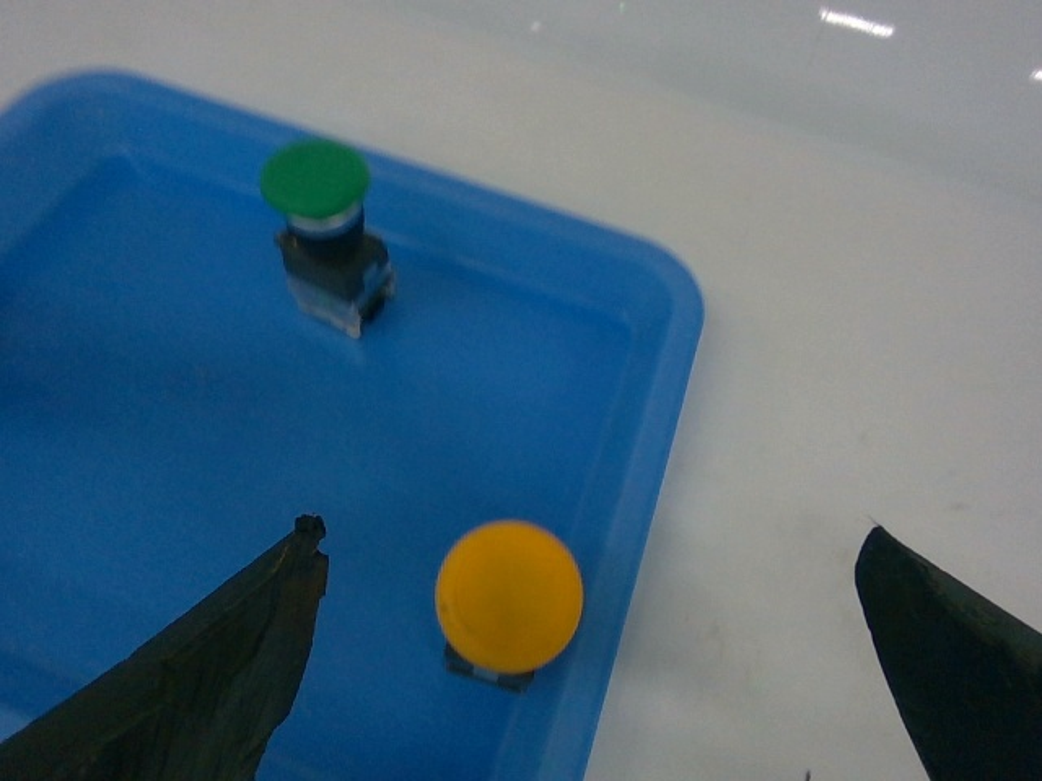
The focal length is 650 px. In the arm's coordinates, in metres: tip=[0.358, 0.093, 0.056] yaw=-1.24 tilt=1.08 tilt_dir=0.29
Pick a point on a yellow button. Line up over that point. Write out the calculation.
Yellow button: at (508, 593)
Spot straight below the gripper: (545, 642)
Gap right in the picture: about -0.010 m
Gap up in the picture: about 0.012 m
Picture right, in the arm's axes = (cos(yaw), sin(yaw)) = (cos(-1.24), sin(-1.24)) = (0.325, -0.946)
Picture up, in the arm's axes = (-sin(yaw), cos(yaw)) = (0.946, 0.325)
Move = gap right * picture right + gap up * picture up = -0.010 * (0.325, -0.946) + 0.012 * (0.946, 0.325) = (0.008, 0.013) m
New position = tip + move = (0.358, 0.093) + (0.008, 0.013) = (0.366, 0.106) m
Length of the move = sqrt(0.008^2 + 0.013^2) = 0.015 m
Already lined up (within 0.02 m)? 0.015 < 0.02, so yes
